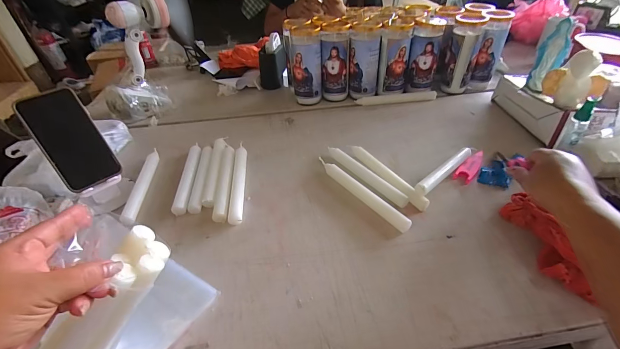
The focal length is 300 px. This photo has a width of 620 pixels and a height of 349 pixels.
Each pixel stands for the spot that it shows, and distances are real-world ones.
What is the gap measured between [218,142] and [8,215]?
353 mm

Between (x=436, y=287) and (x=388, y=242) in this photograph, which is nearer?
(x=436, y=287)

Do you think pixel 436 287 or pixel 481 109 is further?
pixel 481 109

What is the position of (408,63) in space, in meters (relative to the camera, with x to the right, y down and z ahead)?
(0.259, -0.291, 0.799)

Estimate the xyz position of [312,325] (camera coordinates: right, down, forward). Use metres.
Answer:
(0.003, 0.187, 0.375)

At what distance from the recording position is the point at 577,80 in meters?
0.611

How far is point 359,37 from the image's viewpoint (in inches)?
31.12

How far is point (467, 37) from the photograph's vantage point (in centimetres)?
75.4

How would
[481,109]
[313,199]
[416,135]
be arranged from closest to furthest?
[313,199] → [416,135] → [481,109]

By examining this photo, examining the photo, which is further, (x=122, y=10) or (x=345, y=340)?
(x=122, y=10)

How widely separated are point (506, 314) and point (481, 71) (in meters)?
0.682

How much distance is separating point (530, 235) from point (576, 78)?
1.291 feet

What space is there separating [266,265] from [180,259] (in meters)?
0.133

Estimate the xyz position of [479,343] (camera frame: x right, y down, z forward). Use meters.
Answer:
(0.198, 0.197, 0.351)

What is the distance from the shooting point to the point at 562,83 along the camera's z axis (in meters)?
0.635

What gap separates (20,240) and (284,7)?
143.7 cm

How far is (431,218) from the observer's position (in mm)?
482

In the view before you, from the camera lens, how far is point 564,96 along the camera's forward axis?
63.3 cm

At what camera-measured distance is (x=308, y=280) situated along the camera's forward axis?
42.0 cm

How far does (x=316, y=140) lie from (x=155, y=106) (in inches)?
18.46

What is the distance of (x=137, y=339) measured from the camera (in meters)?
0.355

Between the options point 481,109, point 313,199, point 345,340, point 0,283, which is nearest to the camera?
point 0,283

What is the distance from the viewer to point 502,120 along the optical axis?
0.742 metres
